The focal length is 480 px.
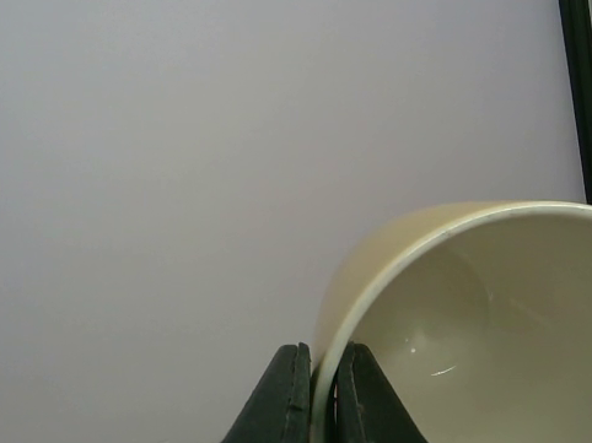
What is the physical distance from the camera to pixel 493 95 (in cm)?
67.6

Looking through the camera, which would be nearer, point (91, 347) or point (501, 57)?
point (91, 347)

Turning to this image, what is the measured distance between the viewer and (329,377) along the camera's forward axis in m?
0.08

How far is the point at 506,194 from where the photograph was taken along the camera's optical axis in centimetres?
70.2

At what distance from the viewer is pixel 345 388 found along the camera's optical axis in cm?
7.6

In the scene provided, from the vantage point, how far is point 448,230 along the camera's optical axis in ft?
0.28

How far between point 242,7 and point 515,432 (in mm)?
493

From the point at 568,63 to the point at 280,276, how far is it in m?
0.57

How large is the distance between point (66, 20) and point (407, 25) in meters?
0.40

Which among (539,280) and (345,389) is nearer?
(345,389)

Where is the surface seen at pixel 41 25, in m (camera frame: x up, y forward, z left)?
(0.181, 0.440, 0.234)

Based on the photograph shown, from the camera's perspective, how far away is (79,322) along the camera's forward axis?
0.47 meters

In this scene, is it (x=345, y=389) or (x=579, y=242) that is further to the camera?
(x=579, y=242)

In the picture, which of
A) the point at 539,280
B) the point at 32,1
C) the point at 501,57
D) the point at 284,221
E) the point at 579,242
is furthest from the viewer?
the point at 501,57

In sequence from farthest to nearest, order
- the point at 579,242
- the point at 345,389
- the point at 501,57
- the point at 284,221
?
the point at 501,57
the point at 284,221
the point at 579,242
the point at 345,389

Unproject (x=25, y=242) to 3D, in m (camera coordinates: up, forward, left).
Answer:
(-0.019, 0.448, 0.248)

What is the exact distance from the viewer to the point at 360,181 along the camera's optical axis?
1.947 feet

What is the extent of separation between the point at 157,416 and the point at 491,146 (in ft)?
1.82

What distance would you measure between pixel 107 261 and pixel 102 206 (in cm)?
5.5

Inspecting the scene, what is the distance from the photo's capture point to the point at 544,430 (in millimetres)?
136

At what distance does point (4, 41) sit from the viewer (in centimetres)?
42.9

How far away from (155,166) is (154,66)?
100 millimetres

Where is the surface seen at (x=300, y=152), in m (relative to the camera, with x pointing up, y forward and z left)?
(0.080, 0.557, -0.006)
